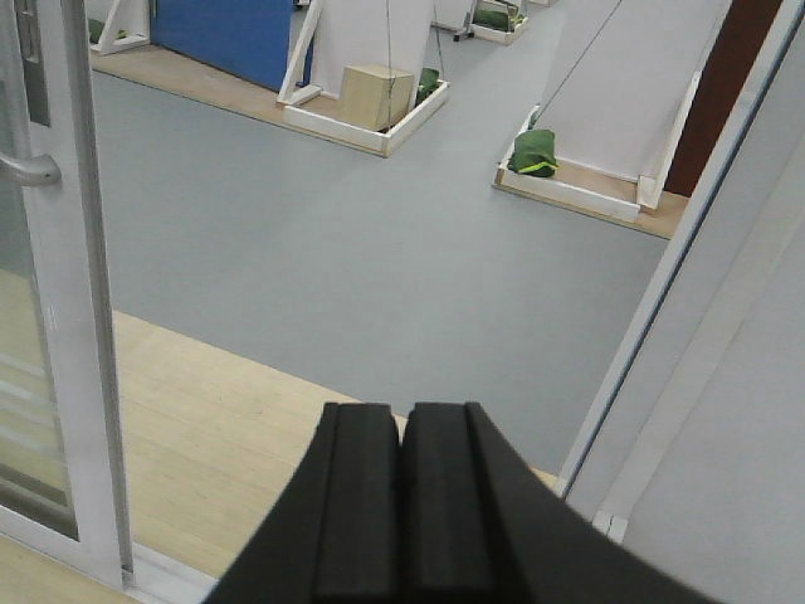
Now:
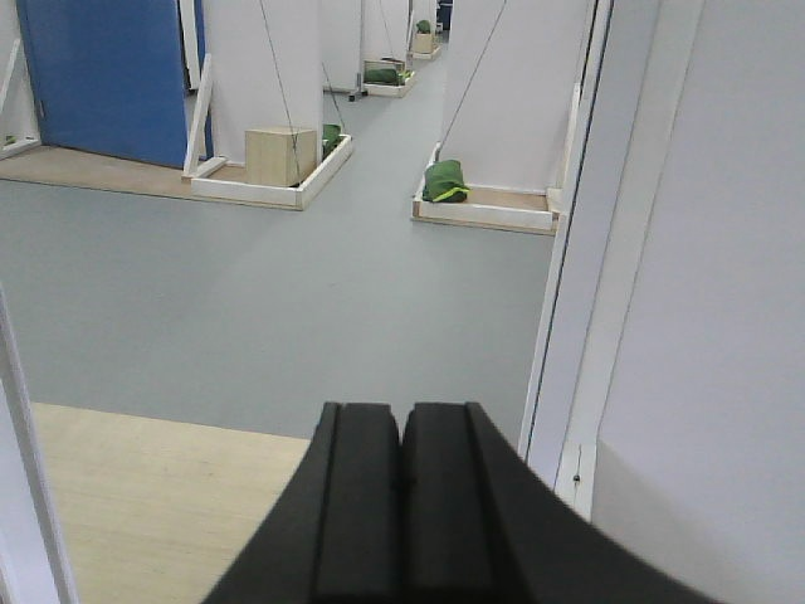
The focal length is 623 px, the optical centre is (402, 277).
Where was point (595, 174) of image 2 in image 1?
[691, 288]
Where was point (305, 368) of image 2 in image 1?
[361, 325]
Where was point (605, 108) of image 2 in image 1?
[717, 231]
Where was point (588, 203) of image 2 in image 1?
[676, 312]
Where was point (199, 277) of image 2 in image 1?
[277, 211]
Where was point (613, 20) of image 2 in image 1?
[747, 152]
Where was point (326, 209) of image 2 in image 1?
[409, 160]
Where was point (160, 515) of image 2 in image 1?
[210, 442]
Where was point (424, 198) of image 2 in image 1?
[510, 166]
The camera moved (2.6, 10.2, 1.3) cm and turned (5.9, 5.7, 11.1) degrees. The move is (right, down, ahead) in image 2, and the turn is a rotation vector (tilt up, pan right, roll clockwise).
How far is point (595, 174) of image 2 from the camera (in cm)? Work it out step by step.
Match in image 1: (691, 288)
Lens distortion: small
Without the rotation = (691, 288) rotated by (-5.9, -5.7, -11.1) degrees = (623, 302)
Disparity in y = 302 - 174 = 128 px
Pixels from centre = 302 - 277 = 25 px
Depth = (focal length * move down - pixels from centre * move ahead) / disparity = (623 * 10.2 - 25 * 1.3) / 128 = (6354.6 - 32.5) / 128 = 6322.1 / 128 = 49.4 cm
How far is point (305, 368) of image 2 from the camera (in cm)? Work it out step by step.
Match in image 1: (361, 325)
Lens distortion: small
Without the rotation = (361, 325) rotated by (-5.9, -5.7, -11.1) degrees = (314, 404)
Disparity in y = 404 - 368 = 36 px
Pixels from centre = 404 - 277 = 127 px
Depth = (focal length * move down - pixels from centre * move ahead) / disparity = (623 * 10.2 - 127 * 1.3) / 36 = (6354.6 - 165.1) / 36 = 6189.5 / 36 = 171.9 cm
